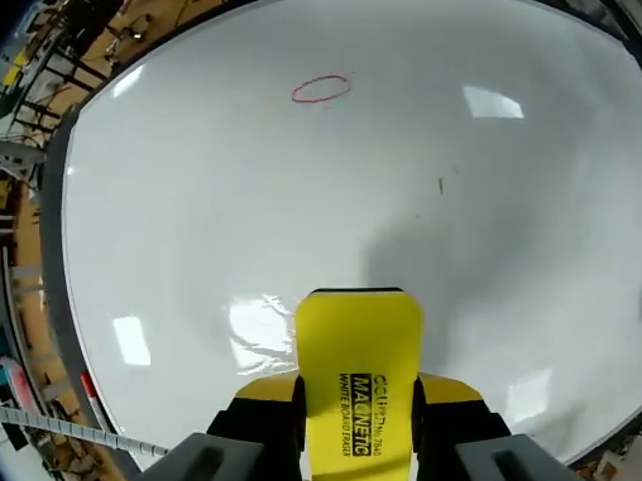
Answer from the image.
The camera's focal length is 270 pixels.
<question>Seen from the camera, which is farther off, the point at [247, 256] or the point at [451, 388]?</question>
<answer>the point at [247, 256]</answer>
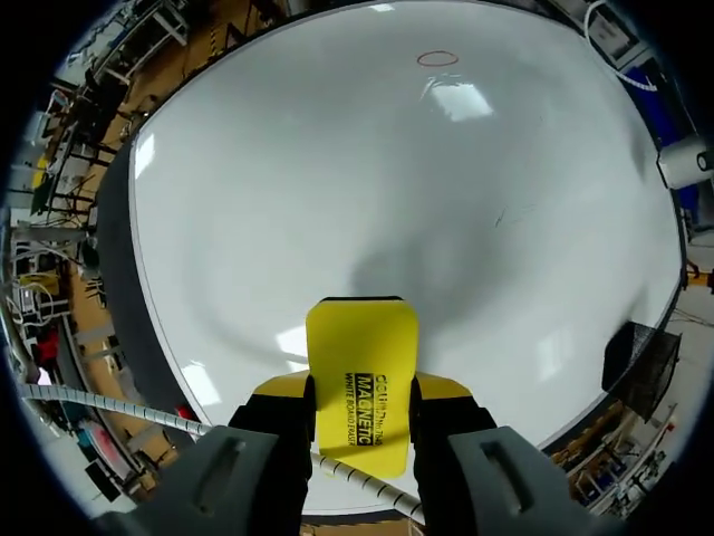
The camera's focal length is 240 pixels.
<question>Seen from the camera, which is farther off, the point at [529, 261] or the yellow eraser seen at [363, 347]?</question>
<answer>the point at [529, 261]</answer>
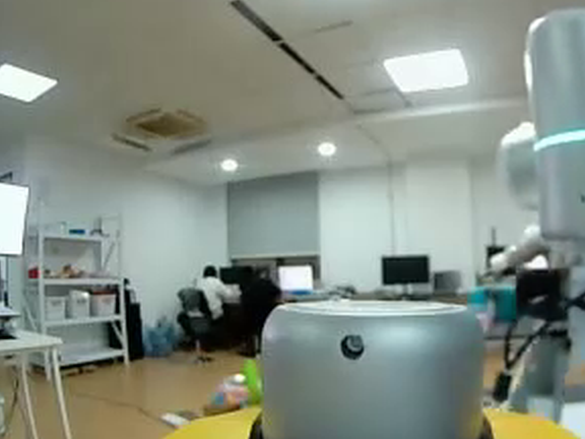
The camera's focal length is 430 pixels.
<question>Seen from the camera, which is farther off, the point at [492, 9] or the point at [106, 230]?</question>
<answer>the point at [106, 230]</answer>
